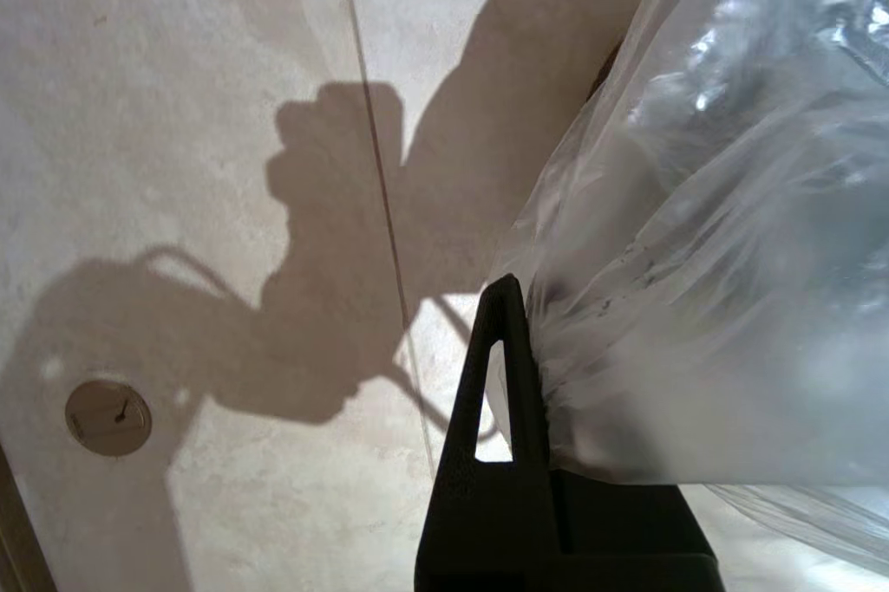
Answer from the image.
From the image, the width of the round floor drain is estimated at 6.0 cm.
